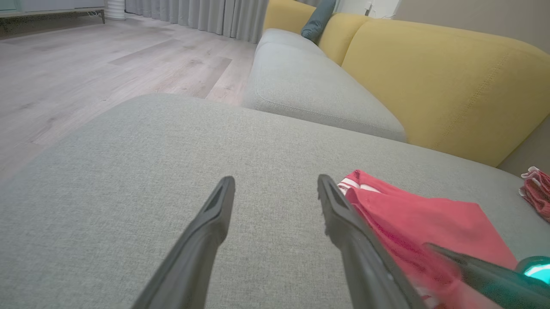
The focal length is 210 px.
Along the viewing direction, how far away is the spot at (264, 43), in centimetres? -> It's roughly 151.6 cm from the lens.
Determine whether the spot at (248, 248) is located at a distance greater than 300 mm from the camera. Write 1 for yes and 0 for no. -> 0
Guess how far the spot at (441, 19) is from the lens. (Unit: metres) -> Depth: 1.092 m.
